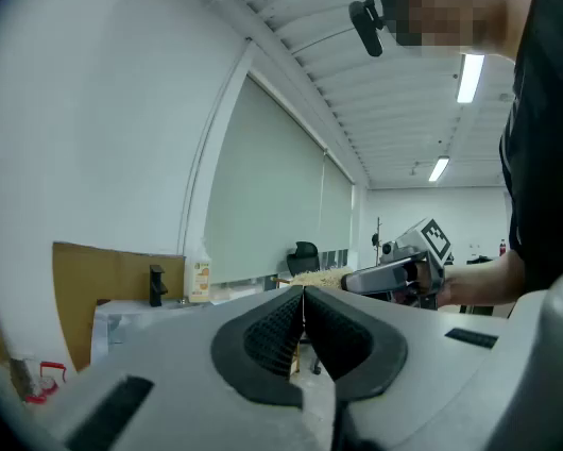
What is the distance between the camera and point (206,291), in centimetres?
That's 70.7 centimetres.
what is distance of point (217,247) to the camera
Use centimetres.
Looks like 110.8 centimetres.
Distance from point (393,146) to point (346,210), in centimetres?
Around 158.8 centimetres, point to point.
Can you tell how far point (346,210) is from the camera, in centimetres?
The depth is 321.9 centimetres.
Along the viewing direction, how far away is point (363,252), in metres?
That's 3.427 metres.
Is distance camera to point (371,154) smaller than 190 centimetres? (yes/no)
no
